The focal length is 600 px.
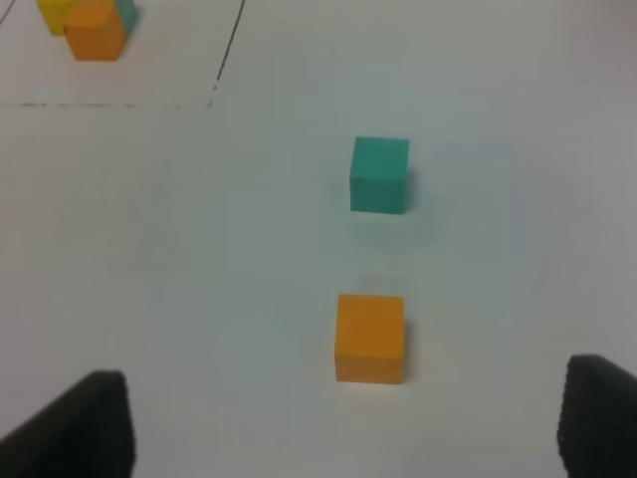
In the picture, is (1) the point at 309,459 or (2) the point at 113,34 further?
(2) the point at 113,34

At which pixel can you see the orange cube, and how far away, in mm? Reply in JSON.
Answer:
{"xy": [370, 338], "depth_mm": 353}

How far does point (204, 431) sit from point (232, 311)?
0.083m

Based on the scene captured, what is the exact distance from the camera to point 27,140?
513mm

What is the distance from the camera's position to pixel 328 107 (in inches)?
21.04

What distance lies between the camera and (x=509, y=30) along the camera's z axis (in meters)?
0.592

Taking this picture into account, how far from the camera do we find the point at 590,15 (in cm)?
60.5

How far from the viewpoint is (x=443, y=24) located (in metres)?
0.602

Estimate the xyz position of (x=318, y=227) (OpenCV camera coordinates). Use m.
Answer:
(-0.001, -0.009, 0.451)

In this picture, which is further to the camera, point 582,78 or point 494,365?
point 582,78

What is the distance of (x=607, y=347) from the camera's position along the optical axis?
38.3 centimetres

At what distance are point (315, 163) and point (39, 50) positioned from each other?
0.309 metres

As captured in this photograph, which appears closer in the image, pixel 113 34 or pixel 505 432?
pixel 505 432

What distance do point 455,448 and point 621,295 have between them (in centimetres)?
15.9

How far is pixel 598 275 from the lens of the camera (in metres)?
0.416

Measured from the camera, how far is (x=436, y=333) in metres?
0.393

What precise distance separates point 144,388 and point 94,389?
11.34 inches

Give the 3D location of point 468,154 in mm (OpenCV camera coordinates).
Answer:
(119, -69, 490)
